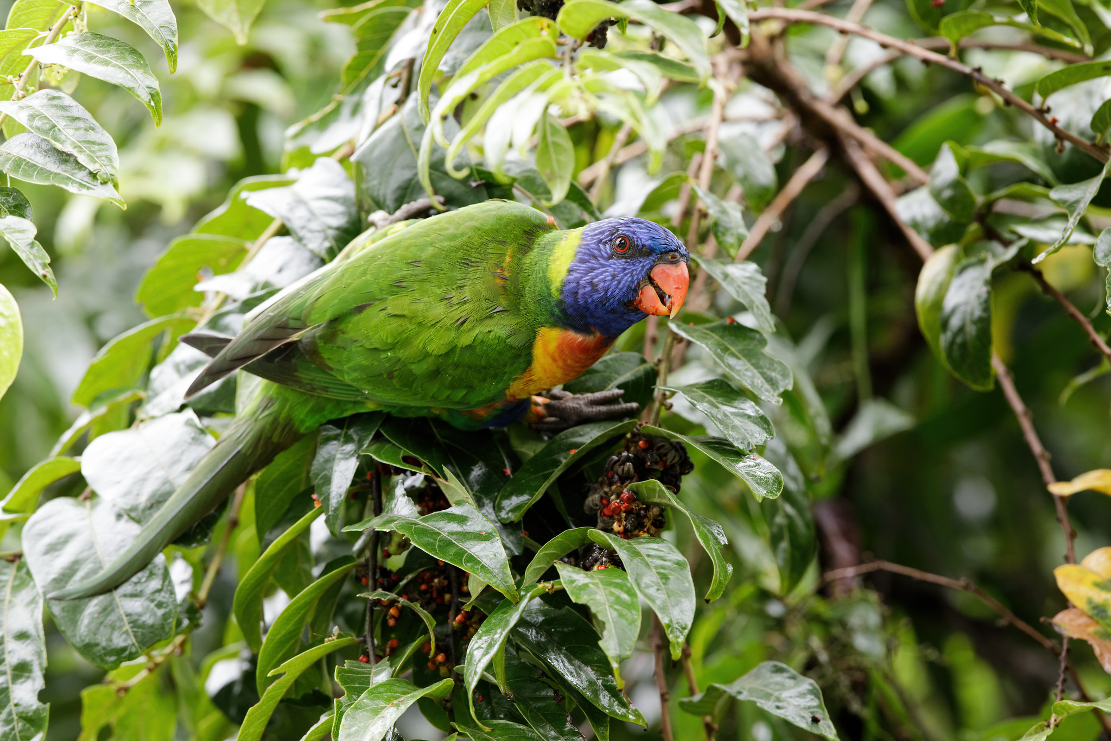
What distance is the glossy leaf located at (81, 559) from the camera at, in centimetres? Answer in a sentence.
From the lens, the glossy leaf located at (81, 559) is about 37.7cm away.
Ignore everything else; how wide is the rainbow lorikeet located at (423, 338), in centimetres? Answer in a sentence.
A grasp on the rainbow lorikeet located at (423, 338) requires a jaw opening of about 7.5cm.
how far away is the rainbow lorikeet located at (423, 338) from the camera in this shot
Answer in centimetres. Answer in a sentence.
The depth of the rainbow lorikeet located at (423, 338) is 38.2cm.
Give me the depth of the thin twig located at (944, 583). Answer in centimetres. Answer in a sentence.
From the viewpoint of this photo, the thin twig located at (944, 583) is 44.1cm away.
